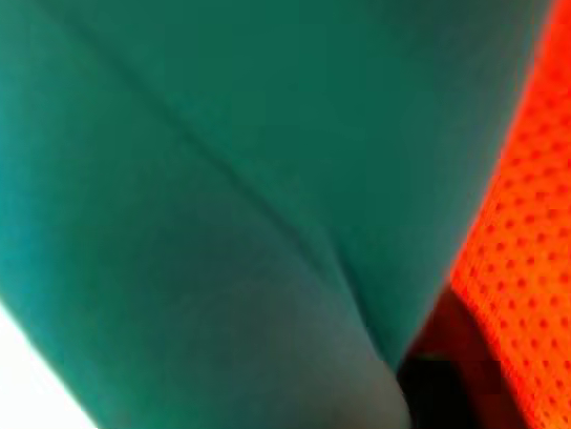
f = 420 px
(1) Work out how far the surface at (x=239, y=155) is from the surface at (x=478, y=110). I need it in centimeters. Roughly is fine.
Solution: 4 centimeters.
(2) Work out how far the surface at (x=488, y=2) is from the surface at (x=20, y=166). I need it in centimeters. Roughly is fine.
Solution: 8 centimeters.
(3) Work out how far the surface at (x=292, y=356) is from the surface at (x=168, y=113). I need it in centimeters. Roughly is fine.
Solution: 6 centimeters.
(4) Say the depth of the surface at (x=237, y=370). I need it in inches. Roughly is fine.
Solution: 3 inches.
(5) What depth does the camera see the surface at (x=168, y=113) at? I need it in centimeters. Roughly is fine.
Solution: 6 centimeters.
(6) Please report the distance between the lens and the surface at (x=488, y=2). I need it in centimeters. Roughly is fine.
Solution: 7 centimeters.
